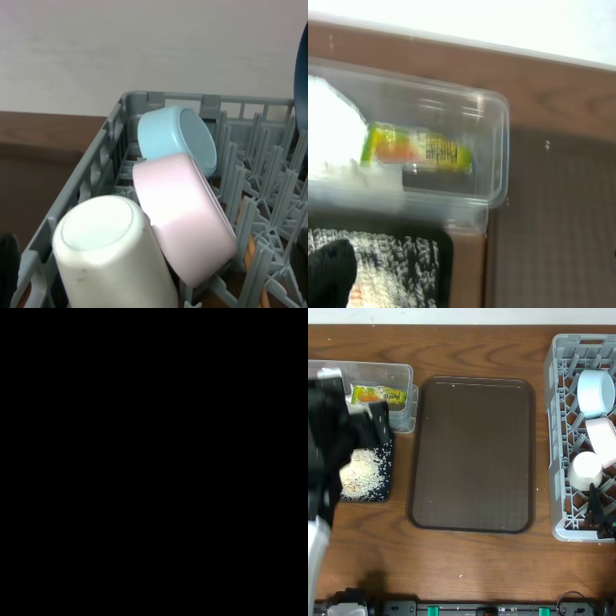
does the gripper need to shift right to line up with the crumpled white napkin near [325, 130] no
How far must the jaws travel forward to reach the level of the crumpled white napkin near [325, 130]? 24.7 cm
